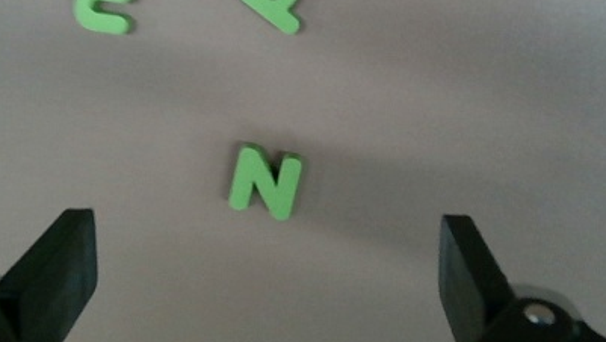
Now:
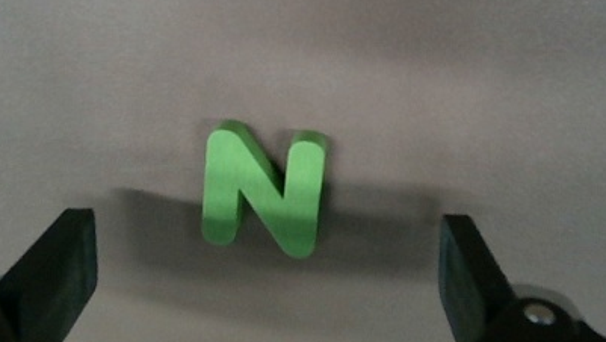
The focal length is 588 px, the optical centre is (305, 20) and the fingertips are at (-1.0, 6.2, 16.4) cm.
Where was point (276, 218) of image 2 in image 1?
[271, 198]
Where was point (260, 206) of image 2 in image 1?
[263, 191]
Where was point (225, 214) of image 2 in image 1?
[244, 193]
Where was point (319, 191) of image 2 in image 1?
[296, 186]
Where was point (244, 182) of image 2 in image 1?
[256, 177]
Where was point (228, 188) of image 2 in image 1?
[247, 180]
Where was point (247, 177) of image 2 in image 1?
[258, 175]
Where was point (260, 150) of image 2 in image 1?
[267, 160]
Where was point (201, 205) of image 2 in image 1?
[231, 186]
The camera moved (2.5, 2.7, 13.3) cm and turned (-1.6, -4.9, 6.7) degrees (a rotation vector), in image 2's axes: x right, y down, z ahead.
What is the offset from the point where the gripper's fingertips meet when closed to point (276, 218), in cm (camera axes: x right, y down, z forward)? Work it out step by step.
Same point in image 1: (271, 198)
Lens distortion: small
With the camera's turn undone = (271, 198) rotated by (1.6, 4.9, -6.7) degrees = (341, 180)
Shift in x = 341 − 276 = 65 px
Pixels from centre = 341 − 305 = 36 px
Depth = (focal length × move right − pixels from centre × move ahead) / shift = (588 × 2.5 − 36 × 13.3) / 65 = (1470 − 478.8) / 65 = 991.2 / 65 = 15.2 cm
Right of the camera = (x − centre x) × depth / focal length = (276 − 305) × 15.2 / 588 = -0.7 cm
Down from the camera = (y − centre y) × depth / focal length = (218 − 20) × 15.2 / 588 = 5.1 cm
From the fingertips = (right, down, depth) − fingertips = (-0.7, 5.1, 15.2) − (-1.0, 6.2, 16.4) = (0.3, -1.1, -1.2) cm
Between the fingers? maybe
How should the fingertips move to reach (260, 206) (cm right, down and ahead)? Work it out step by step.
Same point in image 1: (263, 191)
Lens distortion: small
With the camera's turn undone = (263, 191) rotated by (1.6, 4.9, -6.7) degrees = (332, 174)
Shift in x = 332 − 260 = 72 px
Pixels from centre = 332 − 305 = 27 px
Depth = (focal length × move right − pixels from centre × move ahead) / shift = (588 × 2.5 − 27 × 13.3) / 72 = (1470 − 359.1) / 72 = 1110.9 / 72 = 15.4 cm
Right of the camera = (x − centre x) × depth / focal length = (260 − 305) × 15.4 / 588 = -1.2 cm
Down from the camera = (y − centre y) × depth / focal length = (206 − 20) × 15.4 / 588 = 4.9 cm
From the fingertips = (right, down, depth) − fingertips = (-1.2, 4.9, 15.4) − (-1.0, 6.2, 16.4) = (-0.2, -1.3, -1.0) cm
Between the fingers? maybe
